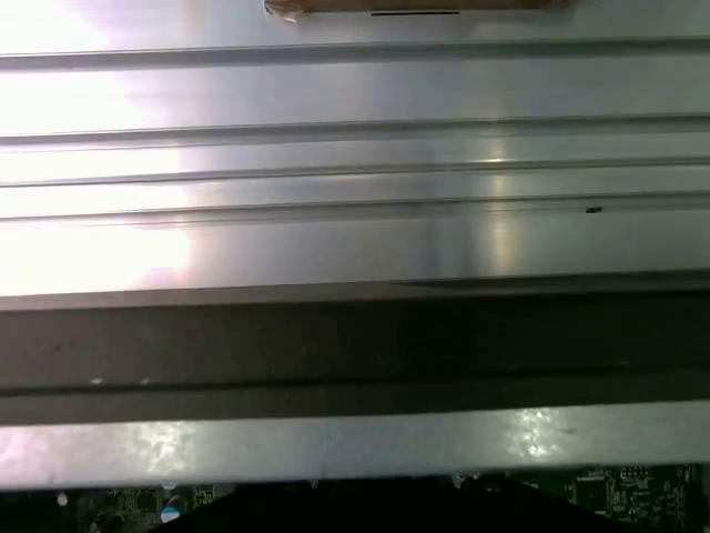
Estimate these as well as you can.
[request] Length of the straight line joining the surface at (62, 148) and the slatted table at (355, 167)? [inches] A rough figure will do.
[reply] About 6 in
[request] Tell me the distance from the camera to the surface at (119, 253). [inches] A rough figure will do.
[reply] About 9 in
[request] What's the 3D distance the surface at (563, 273) to the surface at (302, 193)? [inches] A rough figure will do.
[reply] About 6 in
[request] Distance of the slatted table at (355, 167) from the lens? [inches] A rough figure will do.
[reply] About 9 in
[request] What's the depth to the surface at (302, 193)? [inches] A rough figure will do.
[reply] About 9 in
[request] how far is the surface at (119, 253) from the surface at (239, 124) in real life
[inches] A rough figure will do.
[reply] About 4 in
